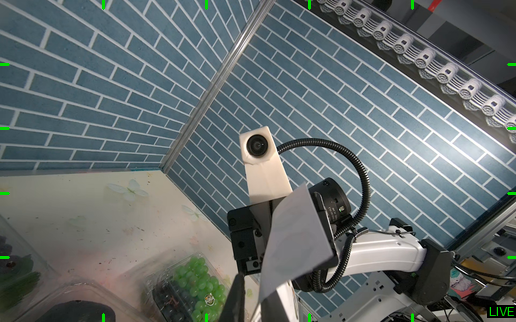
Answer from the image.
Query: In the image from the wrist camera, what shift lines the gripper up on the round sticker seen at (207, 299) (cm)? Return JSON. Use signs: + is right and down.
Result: {"right_cm": -8.7, "down_cm": 28.0}
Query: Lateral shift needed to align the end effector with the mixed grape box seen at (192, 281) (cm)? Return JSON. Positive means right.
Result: {"right_cm": -2.8}
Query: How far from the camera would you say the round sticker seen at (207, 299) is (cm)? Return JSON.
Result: {"answer_cm": 35.4}
